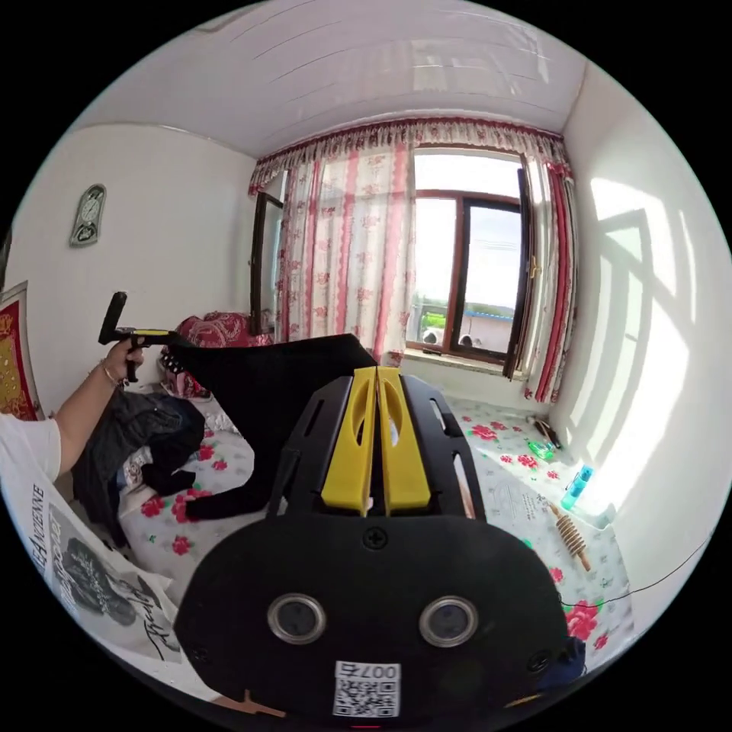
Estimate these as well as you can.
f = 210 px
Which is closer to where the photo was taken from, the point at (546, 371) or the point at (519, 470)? The point at (519, 470).
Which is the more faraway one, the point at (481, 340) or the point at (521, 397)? The point at (481, 340).
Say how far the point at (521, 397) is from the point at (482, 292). 0.94 m.
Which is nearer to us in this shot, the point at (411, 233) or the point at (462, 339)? The point at (411, 233).
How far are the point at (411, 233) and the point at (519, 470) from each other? 1.75 m.
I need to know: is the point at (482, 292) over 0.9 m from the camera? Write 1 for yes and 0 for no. 1
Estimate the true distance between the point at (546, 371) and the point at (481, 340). 0.63 m.
